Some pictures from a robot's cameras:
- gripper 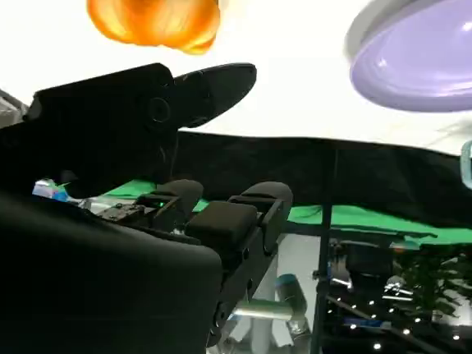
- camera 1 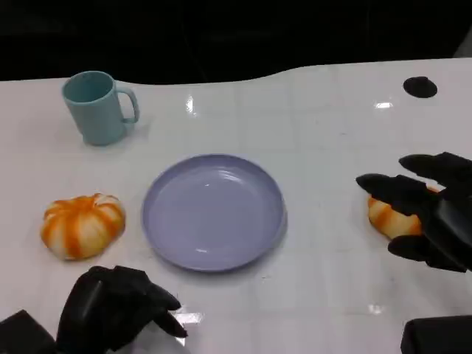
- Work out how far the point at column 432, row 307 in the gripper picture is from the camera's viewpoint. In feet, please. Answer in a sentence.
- The estimated depth of the point at column 432, row 307 in the gripper picture from the camera is 12.9 feet.
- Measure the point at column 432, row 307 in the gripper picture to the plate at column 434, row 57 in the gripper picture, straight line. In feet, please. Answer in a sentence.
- The vector from the point at column 432, row 307 in the gripper picture to the plate at column 434, row 57 in the gripper picture has a length of 15.1 feet.
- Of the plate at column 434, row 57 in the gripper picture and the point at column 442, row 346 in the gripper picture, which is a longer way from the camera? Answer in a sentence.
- Between the plate at column 434, row 57 in the gripper picture and the point at column 442, row 346 in the gripper picture, the one lying at greater depth is the point at column 442, row 346 in the gripper picture.
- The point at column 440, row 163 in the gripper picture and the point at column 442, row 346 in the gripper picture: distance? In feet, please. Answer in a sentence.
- The real-world distance between the point at column 440, row 163 in the gripper picture and the point at column 442, row 346 in the gripper picture is approximately 15.9 feet.
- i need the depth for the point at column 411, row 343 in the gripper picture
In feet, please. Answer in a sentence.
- The depth of the point at column 411, row 343 in the gripper picture is 15.0 feet.
